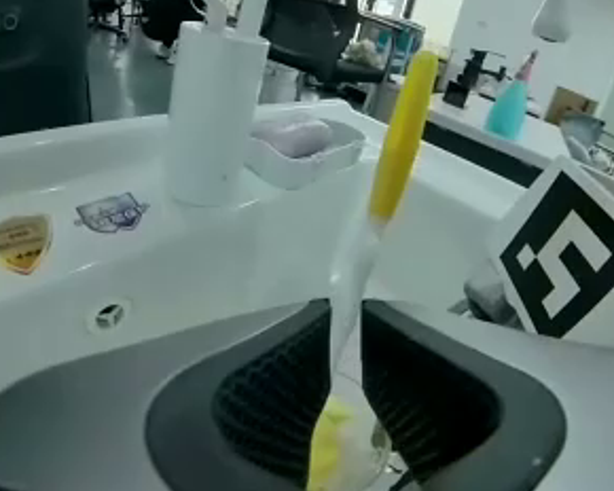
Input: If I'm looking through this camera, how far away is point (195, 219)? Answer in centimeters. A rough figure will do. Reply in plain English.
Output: The camera is separated from point (195, 219) by 20 cm.
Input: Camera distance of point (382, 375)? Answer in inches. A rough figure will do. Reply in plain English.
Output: Looking through the camera, point (382, 375) is about 4 in away.
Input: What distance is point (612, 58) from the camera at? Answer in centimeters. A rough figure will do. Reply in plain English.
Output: Relative to the camera, point (612, 58) sits at a depth of 246 cm.
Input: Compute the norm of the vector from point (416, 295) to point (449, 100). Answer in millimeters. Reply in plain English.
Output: The 3D distance between point (416, 295) and point (449, 100) comes to 685 mm.
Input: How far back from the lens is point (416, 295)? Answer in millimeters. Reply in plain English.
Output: The depth of point (416, 295) is 350 mm.
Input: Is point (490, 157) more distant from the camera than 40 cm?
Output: Yep.
